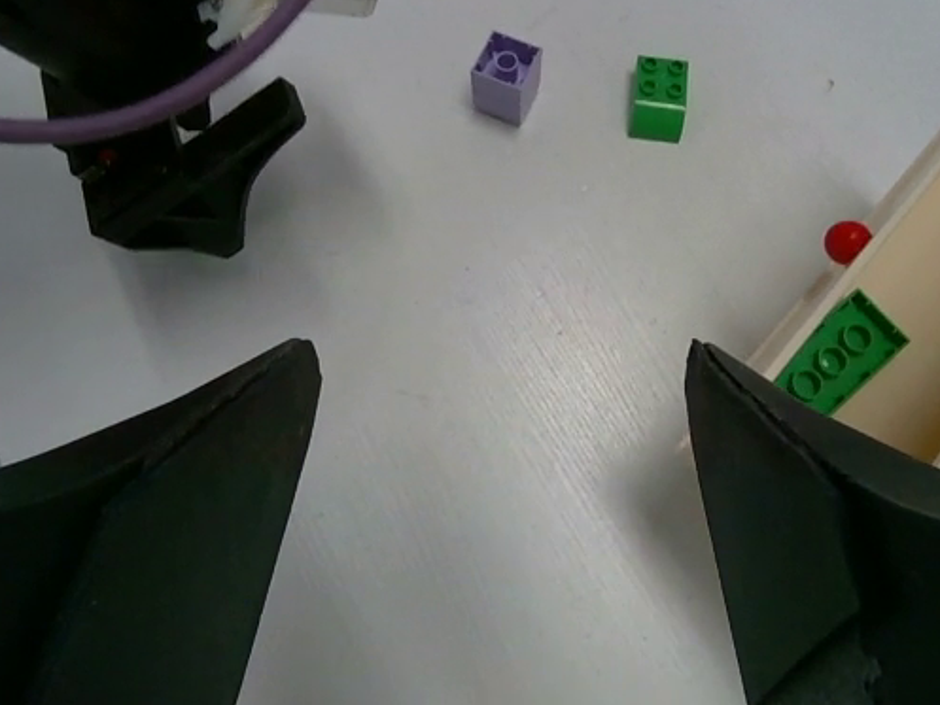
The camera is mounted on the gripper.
(1) To tow the smaller green lego seen at (659, 82) toward the nearer side edge of the picture, do you pull it right?
Solution: Yes
(2) When the small purple lego seen at (504, 72) is pulled away from the smaller green lego seen at (659, 82), which side of the small purple lego seen at (504, 72) goes last, right or left?
Solution: Right
